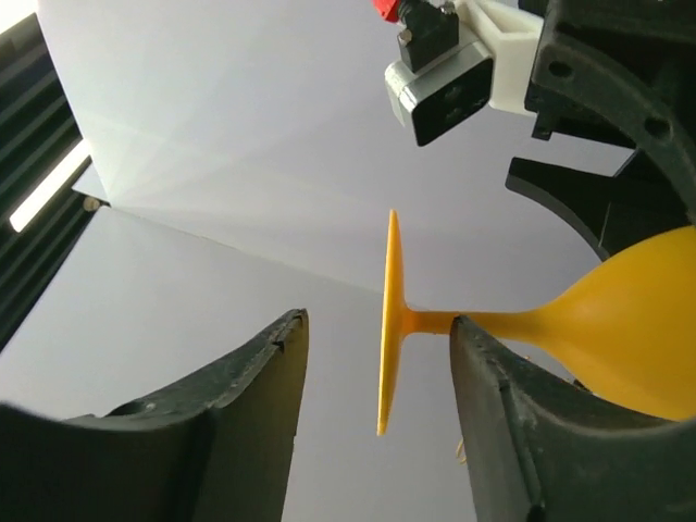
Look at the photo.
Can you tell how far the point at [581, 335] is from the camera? Estimated at 14.7 cm.
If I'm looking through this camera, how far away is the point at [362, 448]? Estimated at 75.1 cm.
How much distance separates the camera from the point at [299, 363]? Maybe 13.5 cm.
